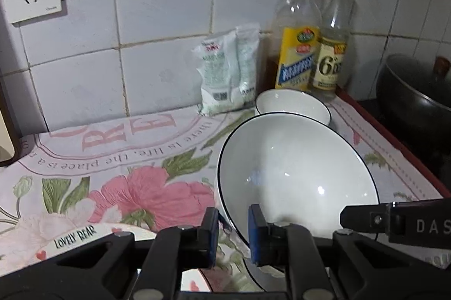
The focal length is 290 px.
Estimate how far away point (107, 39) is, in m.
0.39
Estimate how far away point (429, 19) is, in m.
0.61
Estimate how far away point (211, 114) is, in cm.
49.7
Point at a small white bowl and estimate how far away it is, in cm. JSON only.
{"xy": [281, 99], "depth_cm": 47.7}
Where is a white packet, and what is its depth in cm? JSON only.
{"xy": [216, 52], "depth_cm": 43.8}
